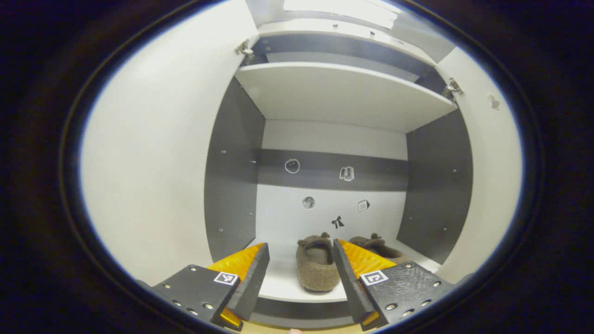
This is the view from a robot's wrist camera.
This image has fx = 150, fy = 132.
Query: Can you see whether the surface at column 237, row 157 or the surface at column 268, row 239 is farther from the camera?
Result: the surface at column 268, row 239
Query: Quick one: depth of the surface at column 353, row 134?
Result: 52.9 cm
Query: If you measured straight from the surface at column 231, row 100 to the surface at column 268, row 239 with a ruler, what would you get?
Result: 54.3 cm
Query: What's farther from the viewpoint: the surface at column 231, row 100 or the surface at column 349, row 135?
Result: the surface at column 349, row 135
